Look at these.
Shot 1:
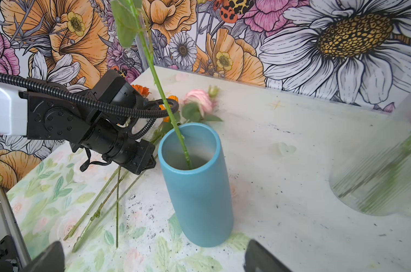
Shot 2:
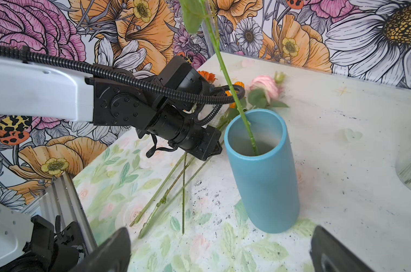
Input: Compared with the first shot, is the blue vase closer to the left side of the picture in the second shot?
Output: no
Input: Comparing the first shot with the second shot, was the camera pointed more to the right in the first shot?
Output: yes
